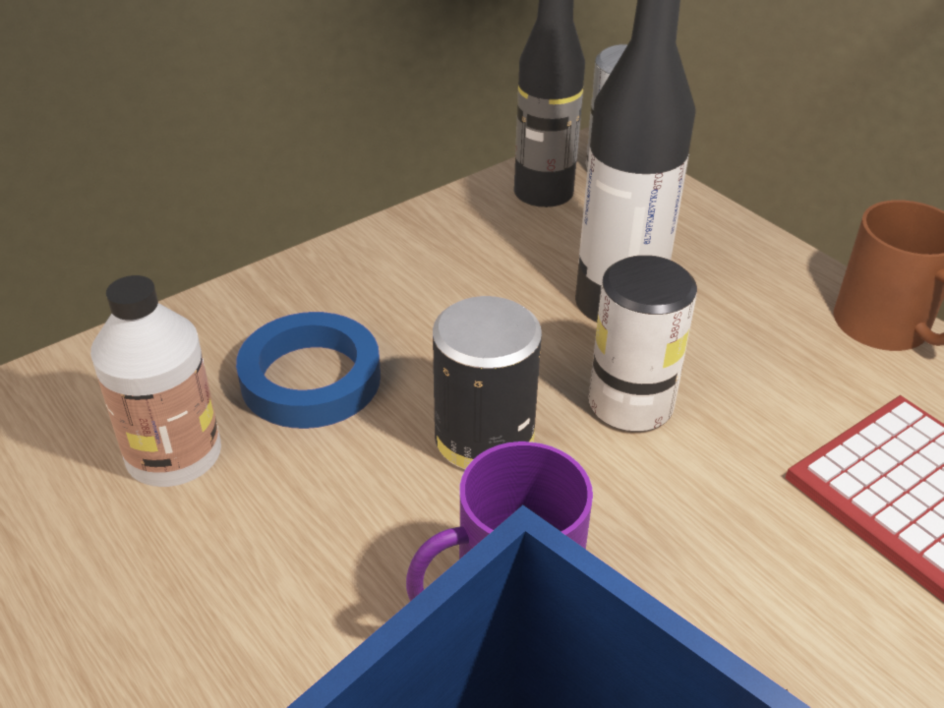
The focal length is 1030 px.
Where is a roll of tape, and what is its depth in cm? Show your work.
Location: (316, 400)
Edges: (239, 378), (379, 361)
Size in pixels = sqrt((379 - 239)^2 + (378 - 361)^2) = 141 px
Physical size: about 10.7 cm
Distance from the camera = focal length * physical size / size in pixels = 1030 * 10.7 / 141 = 78.2 cm
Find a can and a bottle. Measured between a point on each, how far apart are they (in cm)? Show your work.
Can: at (640, 341), depth: about 71.1 cm
Bottle: at (155, 386), depth: about 66.9 cm
Difference in the image plane: about 32.4 cm
Depth difference = 71.1 - 66.9 = 4.2 cm
Straight-line distance = sqrt(difference in the image plane^2 + depth difference^2) = sqrt(32.4^2 + 4.2^2) = 32.7 cm
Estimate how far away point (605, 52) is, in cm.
98.5
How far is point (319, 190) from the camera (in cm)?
228.1
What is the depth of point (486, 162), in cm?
237.6
